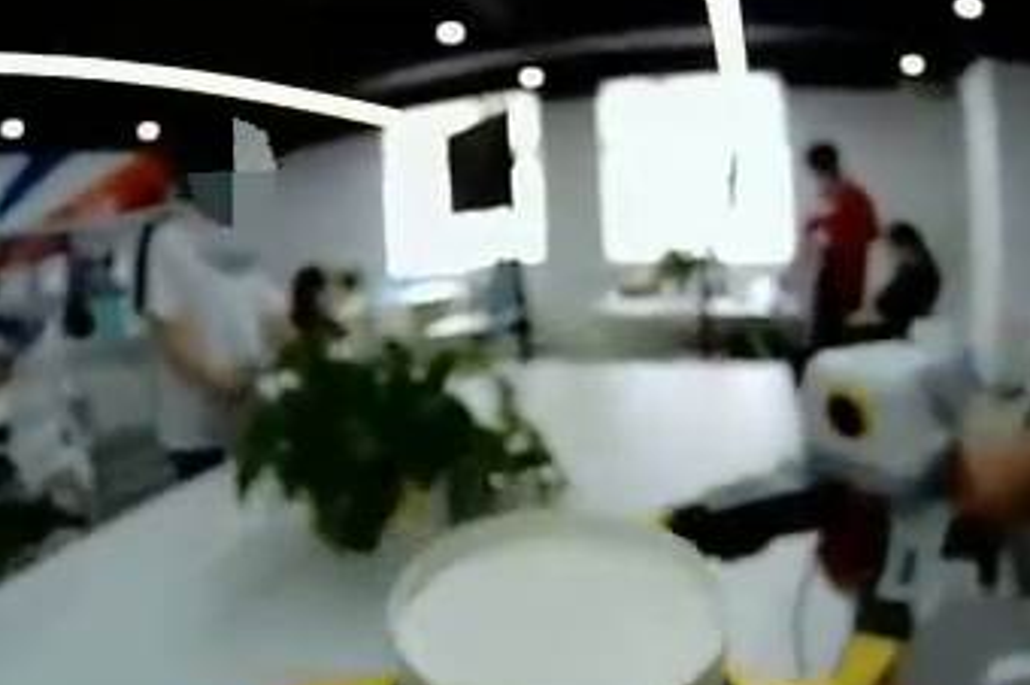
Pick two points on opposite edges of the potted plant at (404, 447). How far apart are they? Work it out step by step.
Actual span: about 39.1 cm
Edges: (240, 447), (546, 447)
Span in the image = 546 - 240 = 306 px
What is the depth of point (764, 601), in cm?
68.5
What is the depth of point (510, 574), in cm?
10.2
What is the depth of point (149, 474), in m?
1.886
